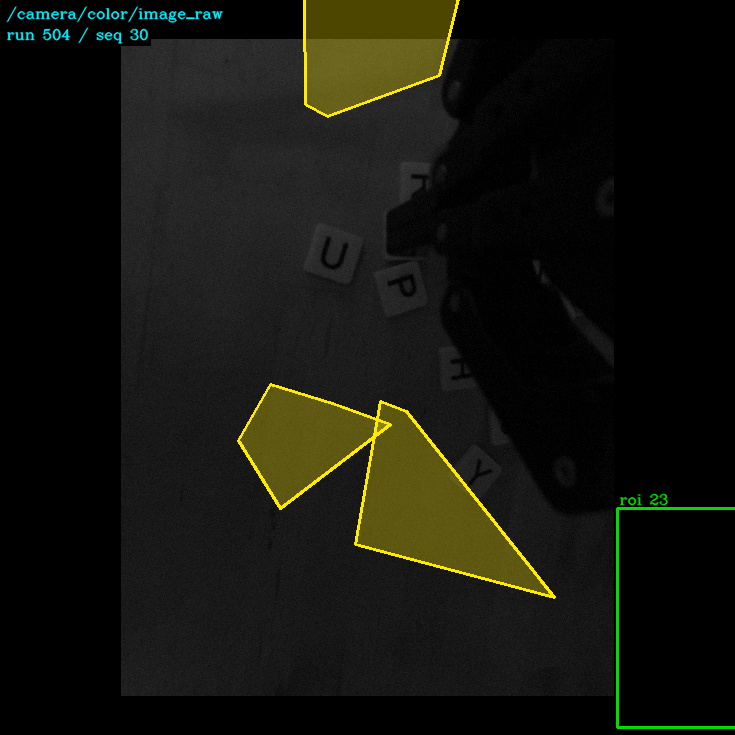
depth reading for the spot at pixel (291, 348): 7.6 inches
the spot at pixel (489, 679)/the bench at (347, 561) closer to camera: The bench at (347, 561)
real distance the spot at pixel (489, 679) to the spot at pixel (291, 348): 7.5 inches
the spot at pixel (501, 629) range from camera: 9.9 inches
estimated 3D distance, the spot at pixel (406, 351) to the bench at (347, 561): 3.6 inches
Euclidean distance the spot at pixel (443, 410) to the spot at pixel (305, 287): 3.1 inches
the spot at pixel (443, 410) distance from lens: 8.6 inches
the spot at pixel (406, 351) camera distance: 8.2 inches
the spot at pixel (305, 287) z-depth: 7.5 inches
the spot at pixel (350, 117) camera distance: 7.1 inches
